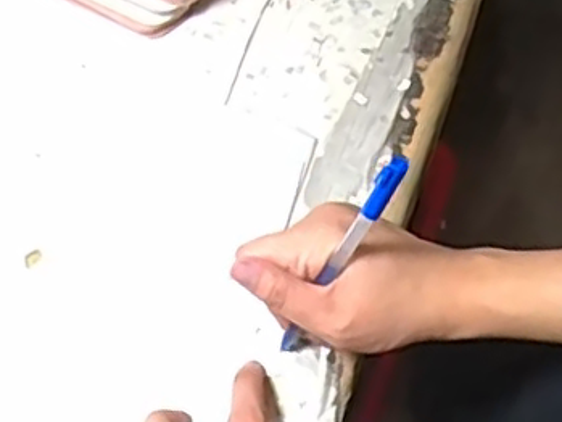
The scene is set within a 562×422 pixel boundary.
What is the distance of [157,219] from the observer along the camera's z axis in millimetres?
559

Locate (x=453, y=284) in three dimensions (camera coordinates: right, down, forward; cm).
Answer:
(8.8, 3.7, 47.0)

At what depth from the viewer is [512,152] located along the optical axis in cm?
148.3

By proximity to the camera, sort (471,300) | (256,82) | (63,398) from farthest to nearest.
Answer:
(256,82) > (63,398) > (471,300)

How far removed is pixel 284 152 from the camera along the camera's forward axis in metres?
0.57

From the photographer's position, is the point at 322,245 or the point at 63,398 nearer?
the point at 322,245

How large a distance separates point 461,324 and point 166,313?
0.18 m

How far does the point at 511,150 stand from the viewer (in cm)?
148.4

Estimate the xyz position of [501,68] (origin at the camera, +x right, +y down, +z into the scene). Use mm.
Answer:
(360, -234, 1489)

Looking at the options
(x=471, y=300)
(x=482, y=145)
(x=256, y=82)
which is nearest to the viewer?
(x=471, y=300)

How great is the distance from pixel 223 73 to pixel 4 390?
240mm

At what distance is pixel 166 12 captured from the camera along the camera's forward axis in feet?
1.92

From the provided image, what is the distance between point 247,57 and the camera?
59.2 cm

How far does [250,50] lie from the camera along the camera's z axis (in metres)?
0.59

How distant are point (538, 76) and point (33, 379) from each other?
3.831 feet

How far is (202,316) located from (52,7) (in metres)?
0.24

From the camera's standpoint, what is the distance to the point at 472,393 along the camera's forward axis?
2.209ft

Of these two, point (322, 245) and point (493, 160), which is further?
point (493, 160)

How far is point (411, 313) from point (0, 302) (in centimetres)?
24.9

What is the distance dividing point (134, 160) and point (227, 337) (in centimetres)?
12.8

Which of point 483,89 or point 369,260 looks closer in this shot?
point 369,260

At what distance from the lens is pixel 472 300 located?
0.47 metres

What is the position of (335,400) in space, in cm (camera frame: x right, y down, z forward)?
(3.1, 10.8, 52.1)
